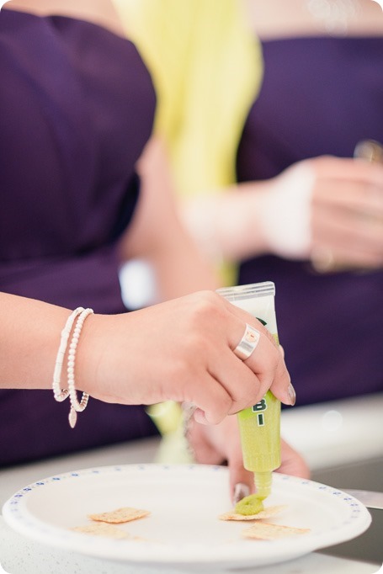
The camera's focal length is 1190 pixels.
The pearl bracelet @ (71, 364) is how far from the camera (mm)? ~766 millimeters
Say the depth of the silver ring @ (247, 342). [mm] ~751 millimeters
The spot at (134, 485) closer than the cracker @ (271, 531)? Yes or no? no
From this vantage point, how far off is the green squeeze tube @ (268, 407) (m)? ~0.794 meters
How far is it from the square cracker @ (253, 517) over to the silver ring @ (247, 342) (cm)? ~12.3 centimeters
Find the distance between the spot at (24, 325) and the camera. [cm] ~78.0 centimeters
